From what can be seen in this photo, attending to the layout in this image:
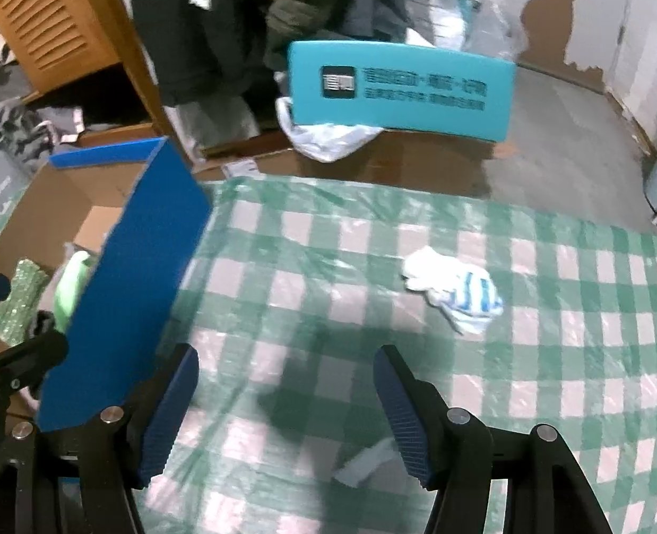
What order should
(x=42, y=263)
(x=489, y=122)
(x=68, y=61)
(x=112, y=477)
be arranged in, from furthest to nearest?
1. (x=68, y=61)
2. (x=489, y=122)
3. (x=42, y=263)
4. (x=112, y=477)

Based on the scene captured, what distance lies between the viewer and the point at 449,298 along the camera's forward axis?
252mm

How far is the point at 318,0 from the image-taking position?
0.344 meters

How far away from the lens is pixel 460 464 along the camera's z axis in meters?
0.060

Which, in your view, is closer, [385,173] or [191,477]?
[191,477]

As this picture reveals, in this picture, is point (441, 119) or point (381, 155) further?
point (381, 155)

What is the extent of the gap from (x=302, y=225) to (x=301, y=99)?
0.249m

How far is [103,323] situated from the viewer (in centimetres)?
19.6

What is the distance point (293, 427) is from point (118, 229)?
0.674ft

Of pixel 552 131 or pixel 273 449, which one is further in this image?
pixel 552 131

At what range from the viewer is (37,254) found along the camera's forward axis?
11.58 inches

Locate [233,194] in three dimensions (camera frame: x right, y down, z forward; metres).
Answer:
(-0.101, -0.079, 0.337)

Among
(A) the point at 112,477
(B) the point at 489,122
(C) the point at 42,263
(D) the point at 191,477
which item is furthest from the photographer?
(B) the point at 489,122

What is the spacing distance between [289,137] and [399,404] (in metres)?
0.476

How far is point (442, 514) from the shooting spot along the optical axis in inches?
1.85

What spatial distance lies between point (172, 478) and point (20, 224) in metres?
0.341

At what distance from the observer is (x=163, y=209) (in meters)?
0.255

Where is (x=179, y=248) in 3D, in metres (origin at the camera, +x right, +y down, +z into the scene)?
(-0.141, -0.018, 0.288)

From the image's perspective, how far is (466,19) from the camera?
0.363 meters

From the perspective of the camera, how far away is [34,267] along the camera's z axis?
0.279 m

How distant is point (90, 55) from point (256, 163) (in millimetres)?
515

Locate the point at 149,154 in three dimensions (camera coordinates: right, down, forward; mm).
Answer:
(-165, -107, 261)

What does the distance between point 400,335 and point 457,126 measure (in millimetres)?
349
